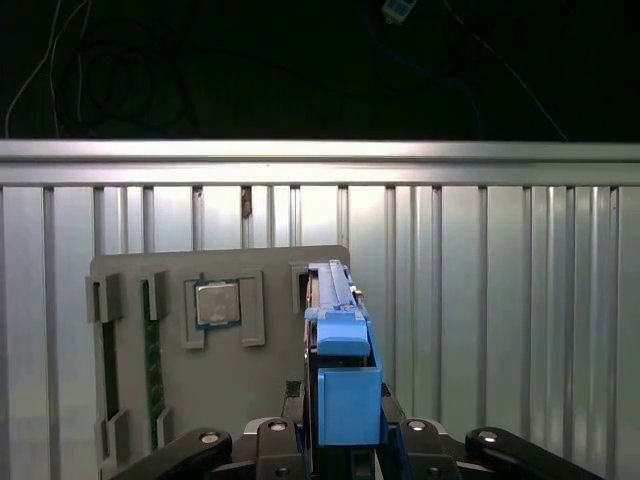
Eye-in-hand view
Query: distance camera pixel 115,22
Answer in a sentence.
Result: The camera is 107.8 centimeters from pixel 115,22.
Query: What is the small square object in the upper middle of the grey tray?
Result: It looks like a computer processor chip with a silvery metal top.
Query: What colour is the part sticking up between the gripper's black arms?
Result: Mostly light blue.
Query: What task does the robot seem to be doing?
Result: It seems to be handling computer parts at a holder, either picking one up or putting one in place.
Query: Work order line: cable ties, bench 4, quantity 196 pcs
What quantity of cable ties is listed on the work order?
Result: The work order lists 196 pcs of cable ties.
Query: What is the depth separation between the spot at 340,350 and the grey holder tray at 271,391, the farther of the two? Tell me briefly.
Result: 19.7 centimeters farther.
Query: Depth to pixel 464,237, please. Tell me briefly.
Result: Depth: 33.4 centimeters.
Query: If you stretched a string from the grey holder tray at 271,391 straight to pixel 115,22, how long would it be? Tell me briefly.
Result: Around 117.9 centimeters, point to point.
